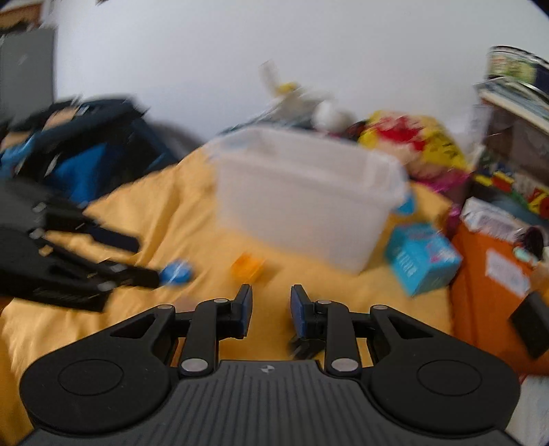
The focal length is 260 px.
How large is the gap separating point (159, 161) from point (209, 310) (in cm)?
90.6

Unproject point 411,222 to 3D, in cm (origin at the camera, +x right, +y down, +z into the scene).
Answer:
(23.8, -1.3, 38.9)

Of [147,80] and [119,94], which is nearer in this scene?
[147,80]

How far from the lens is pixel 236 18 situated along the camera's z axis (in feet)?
2.097

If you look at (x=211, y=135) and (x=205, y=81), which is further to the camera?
(x=211, y=135)

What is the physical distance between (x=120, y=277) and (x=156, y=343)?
110 millimetres

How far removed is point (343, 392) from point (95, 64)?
169.8 centimetres

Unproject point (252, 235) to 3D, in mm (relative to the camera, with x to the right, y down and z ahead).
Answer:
(-29, 7, 390)

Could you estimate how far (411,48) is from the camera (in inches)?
19.18

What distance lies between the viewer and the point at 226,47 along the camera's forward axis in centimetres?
72.0

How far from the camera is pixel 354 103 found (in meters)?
0.658

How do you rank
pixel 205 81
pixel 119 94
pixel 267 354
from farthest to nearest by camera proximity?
pixel 119 94
pixel 205 81
pixel 267 354

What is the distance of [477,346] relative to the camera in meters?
0.204

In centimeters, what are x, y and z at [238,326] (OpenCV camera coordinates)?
(-1.3, 3.7, 9.4)

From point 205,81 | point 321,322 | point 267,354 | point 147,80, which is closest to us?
point 321,322

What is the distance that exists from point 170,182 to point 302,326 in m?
0.459

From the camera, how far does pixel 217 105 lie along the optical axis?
87.0cm

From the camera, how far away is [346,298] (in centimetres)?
31.5

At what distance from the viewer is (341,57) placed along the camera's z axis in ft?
1.960

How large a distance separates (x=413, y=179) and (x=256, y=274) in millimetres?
391

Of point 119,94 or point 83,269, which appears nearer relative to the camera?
point 83,269

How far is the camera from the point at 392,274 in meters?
0.366

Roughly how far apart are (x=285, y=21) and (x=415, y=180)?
0.613 m
